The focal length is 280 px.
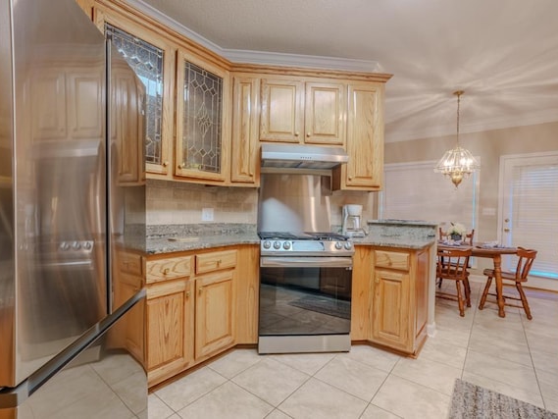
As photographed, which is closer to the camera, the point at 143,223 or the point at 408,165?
the point at 143,223

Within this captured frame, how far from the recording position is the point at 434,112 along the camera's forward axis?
4.16 metres

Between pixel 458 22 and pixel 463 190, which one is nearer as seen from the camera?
pixel 458 22

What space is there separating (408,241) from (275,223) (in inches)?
45.3

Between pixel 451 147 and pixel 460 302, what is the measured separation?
111 inches

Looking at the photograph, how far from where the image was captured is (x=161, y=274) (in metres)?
1.61

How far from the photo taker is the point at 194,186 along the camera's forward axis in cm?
243

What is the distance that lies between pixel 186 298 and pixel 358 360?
134 centimetres

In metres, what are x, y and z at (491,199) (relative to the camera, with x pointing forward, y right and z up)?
(4.44, 3.31, 0.15)

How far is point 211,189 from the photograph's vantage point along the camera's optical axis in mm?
2574

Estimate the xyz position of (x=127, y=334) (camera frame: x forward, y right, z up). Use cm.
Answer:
(96, -54, -44)

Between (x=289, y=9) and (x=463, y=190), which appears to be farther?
(x=463, y=190)

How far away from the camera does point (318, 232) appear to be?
2.67 metres

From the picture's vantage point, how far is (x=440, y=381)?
1869 millimetres

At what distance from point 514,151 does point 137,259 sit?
17.4 ft

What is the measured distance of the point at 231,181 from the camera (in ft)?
7.84

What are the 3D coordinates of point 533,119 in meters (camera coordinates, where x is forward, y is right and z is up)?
(4.15, 3.69, 1.31)

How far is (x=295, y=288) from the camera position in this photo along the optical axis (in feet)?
6.92

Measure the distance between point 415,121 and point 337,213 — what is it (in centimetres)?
285

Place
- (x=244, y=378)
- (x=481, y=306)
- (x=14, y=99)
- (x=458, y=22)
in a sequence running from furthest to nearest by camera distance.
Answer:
(x=481, y=306) > (x=458, y=22) > (x=244, y=378) > (x=14, y=99)

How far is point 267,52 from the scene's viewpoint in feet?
8.43

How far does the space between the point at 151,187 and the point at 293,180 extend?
1275mm

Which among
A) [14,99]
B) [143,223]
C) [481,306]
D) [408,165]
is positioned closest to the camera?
[14,99]
